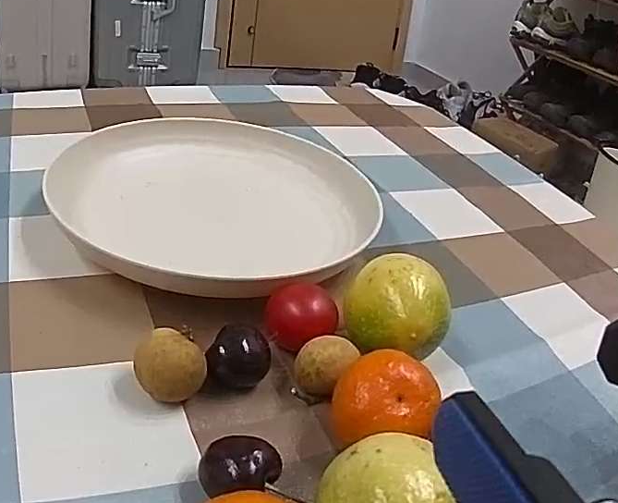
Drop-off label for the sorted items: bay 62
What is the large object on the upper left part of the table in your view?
It is an empty cream-colored plate.
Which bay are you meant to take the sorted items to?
The sorted items should go to bay 62.
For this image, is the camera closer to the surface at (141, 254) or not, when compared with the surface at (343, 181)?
yes
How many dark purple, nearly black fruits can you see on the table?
There are two dark purple fruits.
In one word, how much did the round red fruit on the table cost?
Unknown
